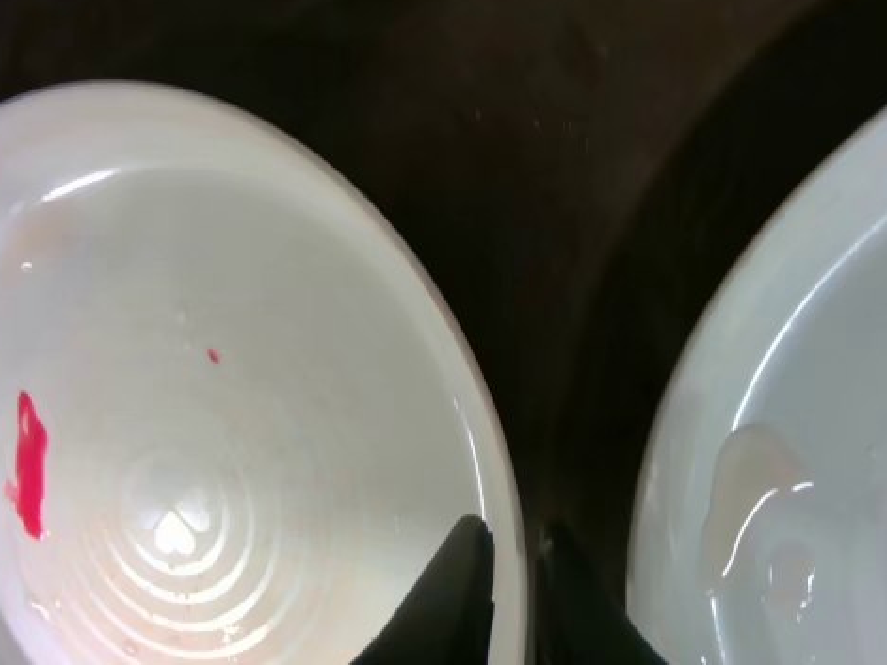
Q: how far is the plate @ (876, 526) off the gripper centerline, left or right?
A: My estimate is 6.2 cm to the right.
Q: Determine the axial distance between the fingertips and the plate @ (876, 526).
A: About 0.8 cm along the axis.
